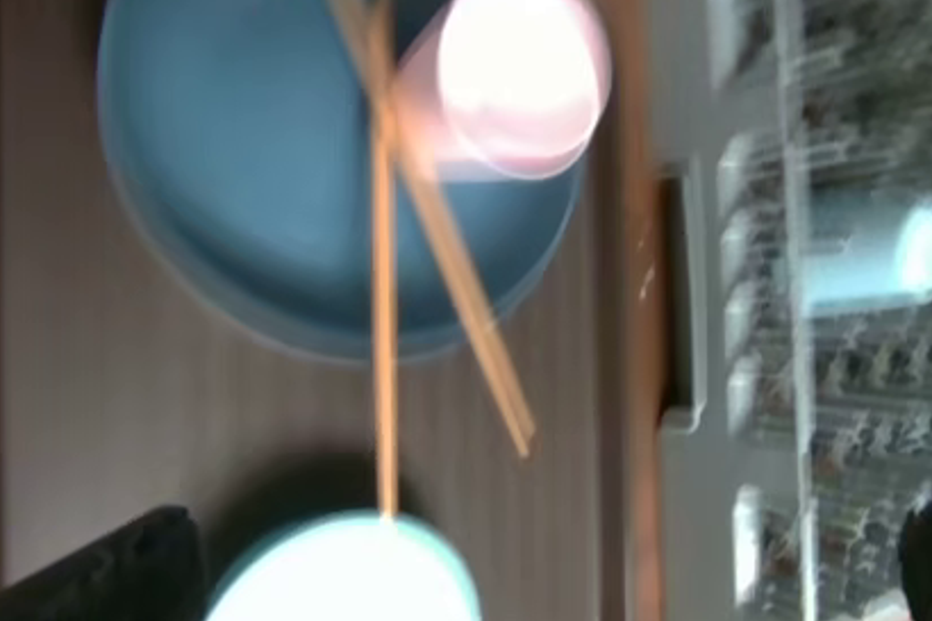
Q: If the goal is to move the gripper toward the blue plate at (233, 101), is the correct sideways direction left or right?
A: left
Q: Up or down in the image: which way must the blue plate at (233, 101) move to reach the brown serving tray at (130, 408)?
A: down
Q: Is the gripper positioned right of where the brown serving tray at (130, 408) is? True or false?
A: true
